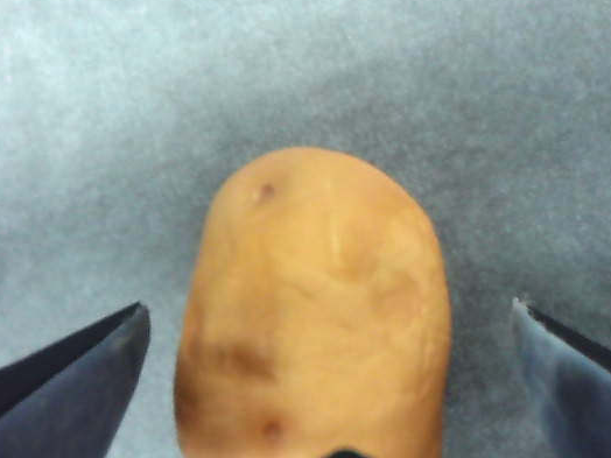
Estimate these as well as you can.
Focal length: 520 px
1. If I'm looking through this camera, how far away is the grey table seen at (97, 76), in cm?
About 17.3cm
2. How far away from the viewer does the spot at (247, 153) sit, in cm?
About 15.9cm
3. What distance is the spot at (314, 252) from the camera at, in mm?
About 98mm
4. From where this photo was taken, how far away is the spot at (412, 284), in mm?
About 101mm
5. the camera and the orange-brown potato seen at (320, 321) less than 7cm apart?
No
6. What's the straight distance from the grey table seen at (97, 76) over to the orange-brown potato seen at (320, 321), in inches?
About 4.8in
